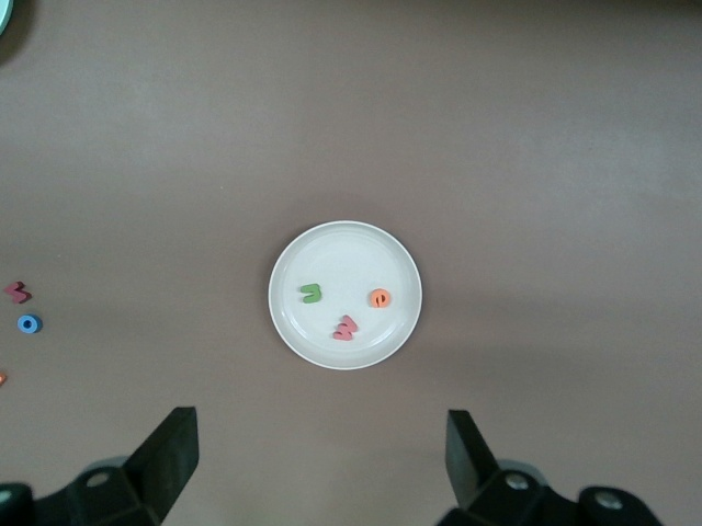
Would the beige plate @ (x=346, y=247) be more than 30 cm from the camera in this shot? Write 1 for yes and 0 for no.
1
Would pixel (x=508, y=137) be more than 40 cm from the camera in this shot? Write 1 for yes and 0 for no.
1
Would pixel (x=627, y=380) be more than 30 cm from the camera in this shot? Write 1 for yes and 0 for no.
1
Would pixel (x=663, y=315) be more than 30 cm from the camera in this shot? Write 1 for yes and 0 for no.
1
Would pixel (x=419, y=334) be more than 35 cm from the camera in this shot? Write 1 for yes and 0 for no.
1
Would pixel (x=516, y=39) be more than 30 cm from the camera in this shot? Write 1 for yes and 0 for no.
1
